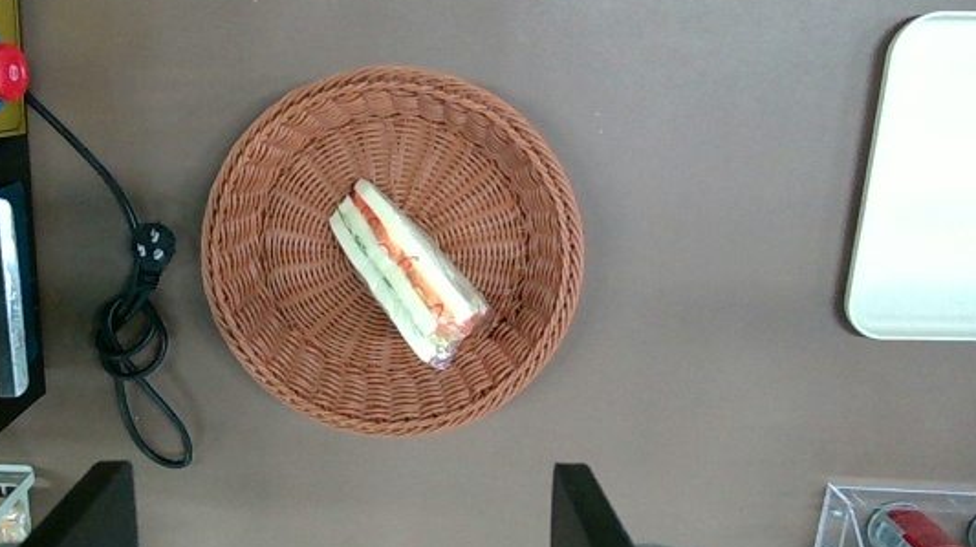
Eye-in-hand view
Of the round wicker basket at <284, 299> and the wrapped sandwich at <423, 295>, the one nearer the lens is the wrapped sandwich.
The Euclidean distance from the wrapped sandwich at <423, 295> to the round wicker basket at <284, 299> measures 15.6 centimetres.
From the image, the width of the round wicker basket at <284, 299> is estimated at 29.0 centimetres.
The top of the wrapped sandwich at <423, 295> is 13.1 centimetres above the work surface.
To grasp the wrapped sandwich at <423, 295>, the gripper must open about 5.7 centimetres.
